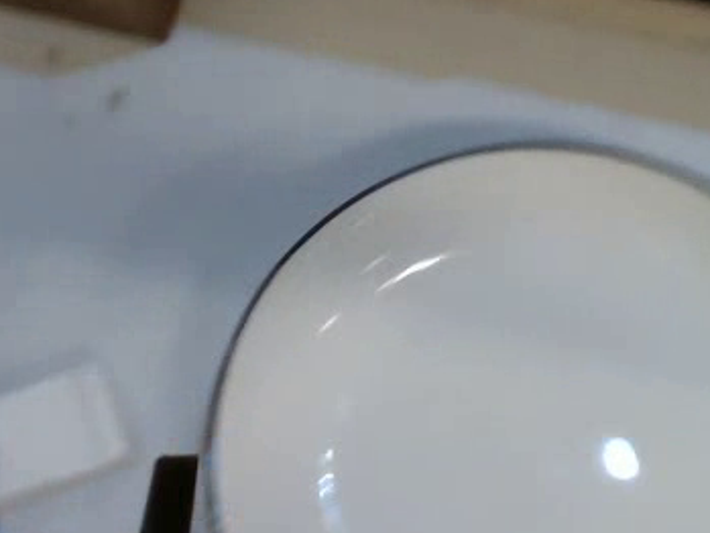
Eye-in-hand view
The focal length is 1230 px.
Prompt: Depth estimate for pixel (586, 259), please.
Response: I'd estimate 0.371 m.

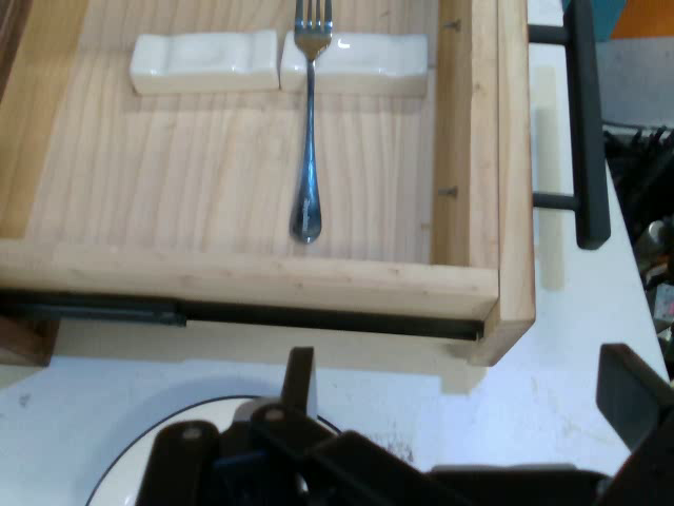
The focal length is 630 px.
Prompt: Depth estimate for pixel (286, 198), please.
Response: I'd estimate 0.435 m.

